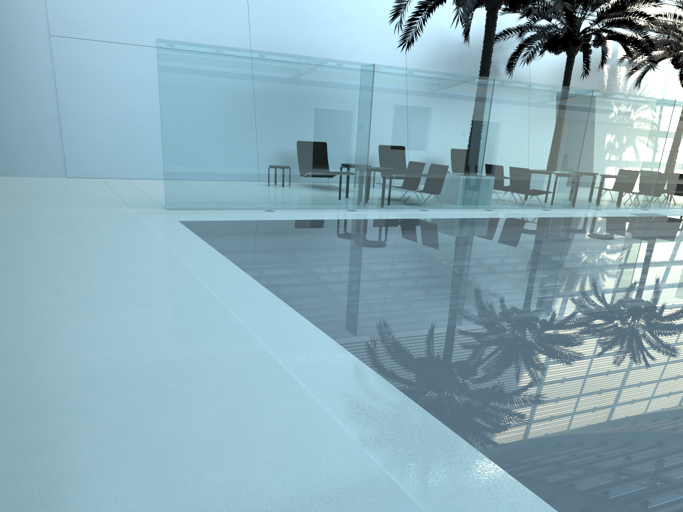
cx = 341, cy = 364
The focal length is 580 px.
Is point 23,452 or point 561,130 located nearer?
point 23,452

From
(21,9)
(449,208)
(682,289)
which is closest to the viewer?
(682,289)

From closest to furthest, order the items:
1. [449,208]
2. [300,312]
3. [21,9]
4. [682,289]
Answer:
[300,312]
[682,289]
[449,208]
[21,9]

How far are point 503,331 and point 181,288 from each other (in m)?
2.91

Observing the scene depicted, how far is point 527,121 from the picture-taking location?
12.8m

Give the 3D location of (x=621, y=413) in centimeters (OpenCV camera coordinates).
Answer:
(167, 29, 347)

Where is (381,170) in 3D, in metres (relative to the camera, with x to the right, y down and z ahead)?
(0.81, -3.89, 11.68)

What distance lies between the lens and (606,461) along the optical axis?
292cm

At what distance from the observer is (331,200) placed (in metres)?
11.4

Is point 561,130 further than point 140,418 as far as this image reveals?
Yes

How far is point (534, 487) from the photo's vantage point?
2.66 metres

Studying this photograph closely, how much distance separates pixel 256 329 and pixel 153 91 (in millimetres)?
13327

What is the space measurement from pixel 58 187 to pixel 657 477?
42.7 feet

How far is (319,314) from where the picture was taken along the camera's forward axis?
5.00 meters

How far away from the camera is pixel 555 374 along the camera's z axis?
3994mm

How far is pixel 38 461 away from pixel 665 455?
305cm

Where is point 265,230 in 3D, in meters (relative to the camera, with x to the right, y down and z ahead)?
(-1.17, -2.07, 8.99)

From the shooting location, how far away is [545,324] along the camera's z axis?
509 cm

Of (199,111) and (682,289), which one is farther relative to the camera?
(199,111)

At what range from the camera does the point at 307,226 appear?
378 inches

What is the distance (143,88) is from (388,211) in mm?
7956

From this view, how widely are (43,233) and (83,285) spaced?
2881 mm

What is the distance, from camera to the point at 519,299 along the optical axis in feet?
19.2
